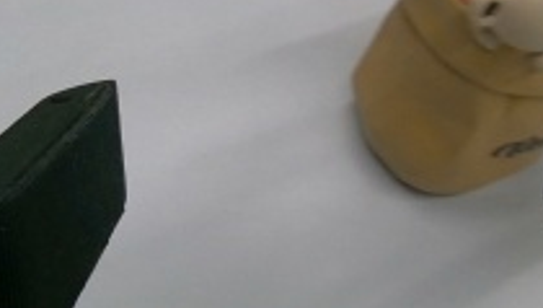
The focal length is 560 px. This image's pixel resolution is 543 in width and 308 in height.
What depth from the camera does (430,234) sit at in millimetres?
202

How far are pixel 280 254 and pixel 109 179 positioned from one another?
0.351ft

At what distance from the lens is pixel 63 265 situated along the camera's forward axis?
0.269 feet

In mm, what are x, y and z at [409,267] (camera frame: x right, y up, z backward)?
(48, -39, -195)

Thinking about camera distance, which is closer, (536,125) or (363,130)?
(536,125)

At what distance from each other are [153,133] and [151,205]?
31 mm

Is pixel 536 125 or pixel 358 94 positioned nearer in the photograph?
pixel 536 125

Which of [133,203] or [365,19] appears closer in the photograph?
[133,203]

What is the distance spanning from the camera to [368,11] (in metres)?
0.265

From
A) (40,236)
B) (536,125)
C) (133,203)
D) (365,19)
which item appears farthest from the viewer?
(365,19)

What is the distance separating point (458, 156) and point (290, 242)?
0.064 m

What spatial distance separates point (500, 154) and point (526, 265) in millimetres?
44

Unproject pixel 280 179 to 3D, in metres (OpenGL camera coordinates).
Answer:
(0.004, -0.009, -0.210)

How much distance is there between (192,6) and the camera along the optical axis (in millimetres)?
257

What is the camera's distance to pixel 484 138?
0.580 feet

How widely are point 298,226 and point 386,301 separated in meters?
0.039

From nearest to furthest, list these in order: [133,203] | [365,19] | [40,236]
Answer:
[40,236], [133,203], [365,19]

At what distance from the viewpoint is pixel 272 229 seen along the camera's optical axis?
199 millimetres

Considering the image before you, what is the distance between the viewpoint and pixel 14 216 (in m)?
0.070

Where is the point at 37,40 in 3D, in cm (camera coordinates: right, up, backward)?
(-9.9, 4.8, -23.9)

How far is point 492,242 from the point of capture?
0.665 feet

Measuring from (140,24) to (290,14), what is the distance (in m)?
0.068

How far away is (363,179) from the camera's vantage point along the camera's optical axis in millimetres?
213
